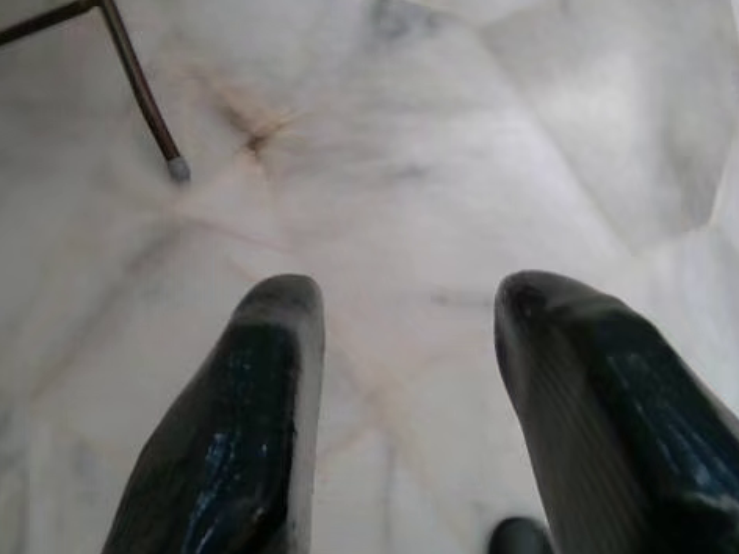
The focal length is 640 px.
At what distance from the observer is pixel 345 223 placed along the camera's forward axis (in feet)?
2.62

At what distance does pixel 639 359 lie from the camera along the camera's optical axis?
6.7 cm

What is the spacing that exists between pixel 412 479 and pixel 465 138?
417 millimetres

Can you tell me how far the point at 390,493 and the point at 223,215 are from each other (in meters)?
0.41

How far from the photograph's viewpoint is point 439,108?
2.692ft

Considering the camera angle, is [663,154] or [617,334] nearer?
[617,334]

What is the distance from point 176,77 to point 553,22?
519 mm

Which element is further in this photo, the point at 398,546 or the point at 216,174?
the point at 216,174

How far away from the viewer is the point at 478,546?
64.4 centimetres

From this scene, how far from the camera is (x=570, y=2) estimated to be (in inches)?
32.96

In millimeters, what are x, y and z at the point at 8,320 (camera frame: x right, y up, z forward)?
(-499, -59, 845)

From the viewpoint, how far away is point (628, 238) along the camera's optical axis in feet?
2.38

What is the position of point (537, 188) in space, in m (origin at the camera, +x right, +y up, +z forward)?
(0.198, 0.106, 0.770)

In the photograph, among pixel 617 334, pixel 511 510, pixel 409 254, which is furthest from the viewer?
pixel 409 254

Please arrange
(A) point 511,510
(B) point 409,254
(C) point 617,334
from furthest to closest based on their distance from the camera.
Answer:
(B) point 409,254 > (A) point 511,510 > (C) point 617,334

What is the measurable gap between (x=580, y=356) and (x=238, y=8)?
0.94 m

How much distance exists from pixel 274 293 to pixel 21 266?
3.009 feet

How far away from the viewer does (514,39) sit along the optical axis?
83.2 cm

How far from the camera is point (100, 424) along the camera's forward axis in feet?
2.58

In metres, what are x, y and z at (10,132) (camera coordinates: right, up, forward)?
(-0.548, 0.221, 0.931)

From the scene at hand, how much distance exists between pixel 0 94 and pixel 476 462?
0.89 meters

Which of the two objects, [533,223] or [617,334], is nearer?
[617,334]

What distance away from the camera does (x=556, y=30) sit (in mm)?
830
